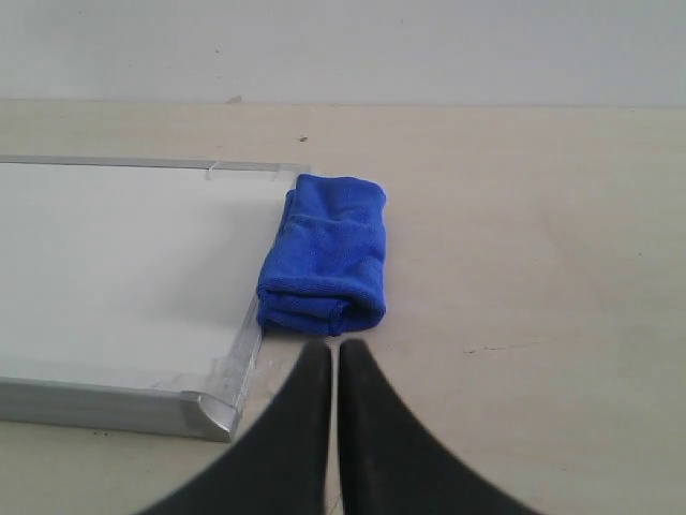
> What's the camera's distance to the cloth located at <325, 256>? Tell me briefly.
Depth: 14.9 inches.
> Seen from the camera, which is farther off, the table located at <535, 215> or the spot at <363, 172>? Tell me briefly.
It would be the spot at <363, 172>.
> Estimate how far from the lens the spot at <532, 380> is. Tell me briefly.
The spot at <532, 380> sits about 12.7 inches away.
